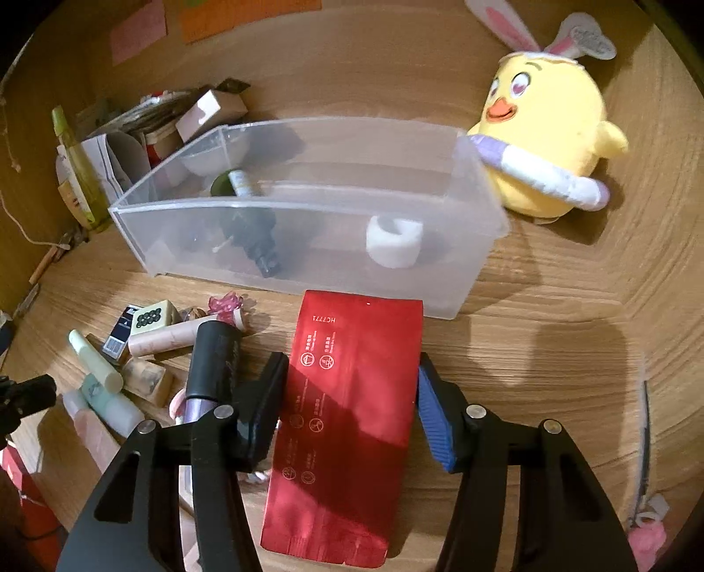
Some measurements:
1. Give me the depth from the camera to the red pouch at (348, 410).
101 millimeters
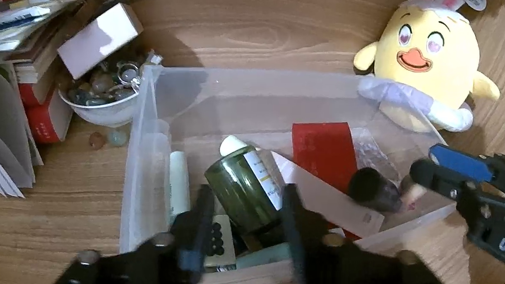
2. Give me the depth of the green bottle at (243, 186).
157 millimeters
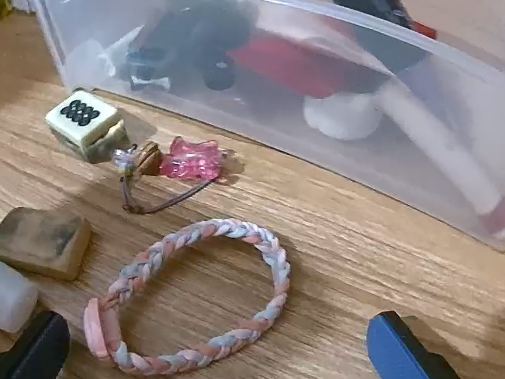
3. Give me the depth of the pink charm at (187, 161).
155 millimeters
